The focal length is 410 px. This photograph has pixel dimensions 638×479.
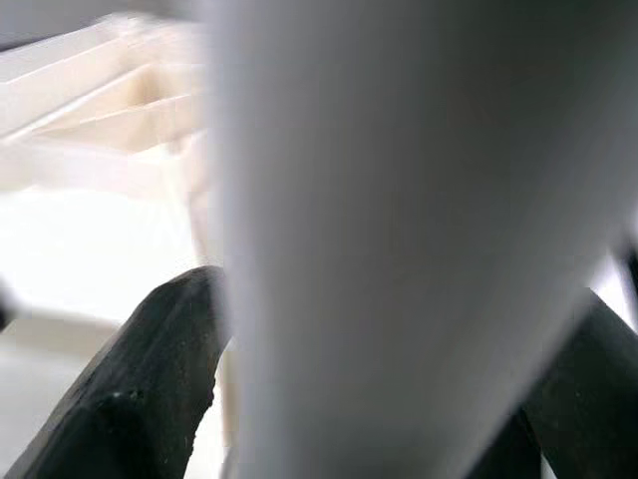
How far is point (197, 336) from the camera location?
2.83 inches

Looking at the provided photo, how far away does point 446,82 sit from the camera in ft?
0.161

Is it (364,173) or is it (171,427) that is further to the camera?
(171,427)

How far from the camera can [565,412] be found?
0.068 metres

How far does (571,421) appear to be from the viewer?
6.6cm

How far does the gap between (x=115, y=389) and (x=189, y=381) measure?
2.0 centimetres

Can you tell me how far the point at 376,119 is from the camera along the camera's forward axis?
50 mm

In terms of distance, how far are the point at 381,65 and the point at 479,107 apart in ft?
0.071

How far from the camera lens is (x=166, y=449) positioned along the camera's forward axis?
7.2 centimetres

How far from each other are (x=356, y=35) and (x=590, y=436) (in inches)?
2.75

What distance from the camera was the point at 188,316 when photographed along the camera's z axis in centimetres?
6.9

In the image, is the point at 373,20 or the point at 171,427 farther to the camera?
the point at 171,427

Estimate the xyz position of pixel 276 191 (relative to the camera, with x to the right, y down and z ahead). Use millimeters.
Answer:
(-6, -7, 64)

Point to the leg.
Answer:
(399,249)

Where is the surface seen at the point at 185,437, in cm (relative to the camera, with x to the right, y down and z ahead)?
(-2.7, 4.1, 8.1)

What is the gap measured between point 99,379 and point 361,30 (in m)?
0.060

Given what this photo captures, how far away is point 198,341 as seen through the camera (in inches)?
2.88
